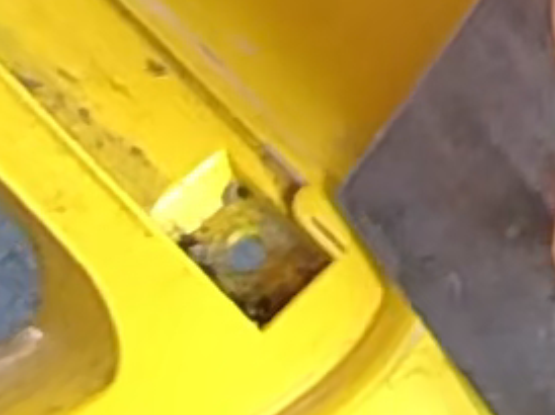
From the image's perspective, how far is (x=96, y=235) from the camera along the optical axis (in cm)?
32.7

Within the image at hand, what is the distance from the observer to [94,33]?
34.2 centimetres

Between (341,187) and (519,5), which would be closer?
(519,5)

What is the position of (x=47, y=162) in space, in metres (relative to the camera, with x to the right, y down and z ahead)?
(-0.061, -0.012, 0.331)

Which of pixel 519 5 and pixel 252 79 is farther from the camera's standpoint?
pixel 252 79

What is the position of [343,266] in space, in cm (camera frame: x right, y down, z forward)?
(1.8, 1.6, 32.3)

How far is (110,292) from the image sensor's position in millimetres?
324

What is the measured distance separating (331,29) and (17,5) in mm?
88

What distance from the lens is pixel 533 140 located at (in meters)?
0.292

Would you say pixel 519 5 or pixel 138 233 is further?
pixel 138 233

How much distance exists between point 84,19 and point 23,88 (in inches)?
1.00

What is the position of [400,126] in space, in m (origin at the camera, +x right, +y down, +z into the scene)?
(0.032, -0.021, 0.312)

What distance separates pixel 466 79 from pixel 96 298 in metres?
0.113

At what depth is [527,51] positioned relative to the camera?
11.45 inches

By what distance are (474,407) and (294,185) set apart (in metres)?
0.076

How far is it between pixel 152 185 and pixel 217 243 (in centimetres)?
2.4

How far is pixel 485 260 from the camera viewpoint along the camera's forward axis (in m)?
0.303

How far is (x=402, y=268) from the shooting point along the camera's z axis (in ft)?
1.042

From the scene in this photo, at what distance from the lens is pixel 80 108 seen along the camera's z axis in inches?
13.24

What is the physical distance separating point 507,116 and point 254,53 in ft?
0.247

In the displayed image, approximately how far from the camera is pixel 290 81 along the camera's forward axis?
1.083 ft
